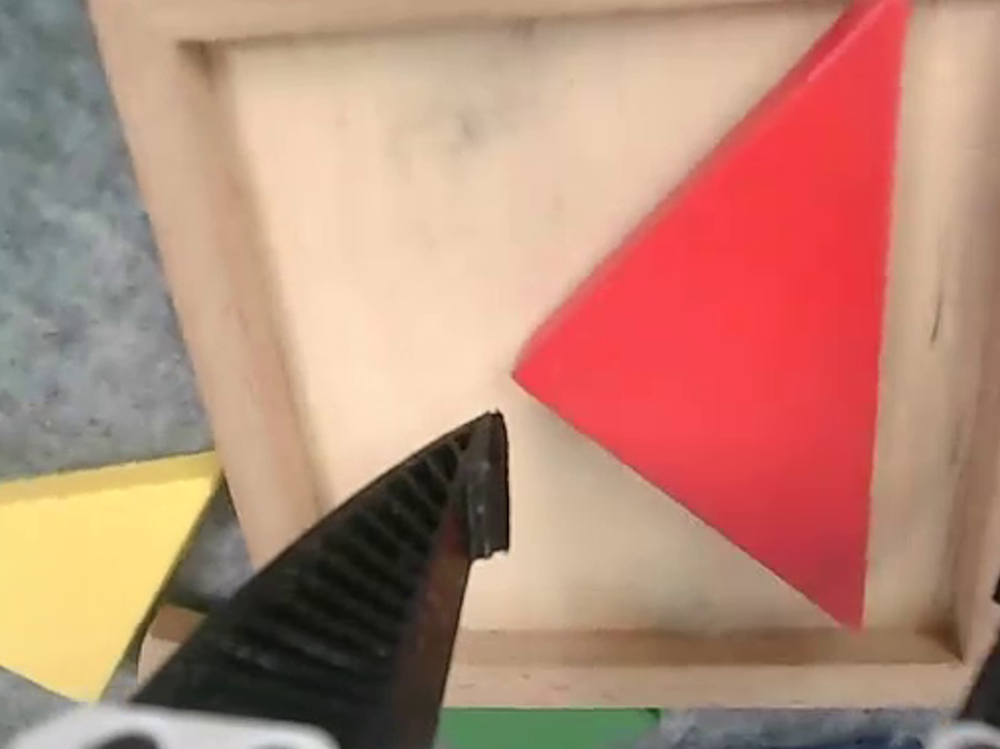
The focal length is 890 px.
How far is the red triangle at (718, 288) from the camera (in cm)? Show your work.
True span ≈ 4.4 cm
Opposite edges: (586, 278), (887, 301)
Apparent span = sqrt((887 - 586)^2 + (301 - 278)^2) = 302 px
Distance = focal length * true span / apparent span = 890 * 4.4 / 302 = 13.0 cm
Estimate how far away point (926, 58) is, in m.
0.121
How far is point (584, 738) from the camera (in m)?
0.176
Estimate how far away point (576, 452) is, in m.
0.155
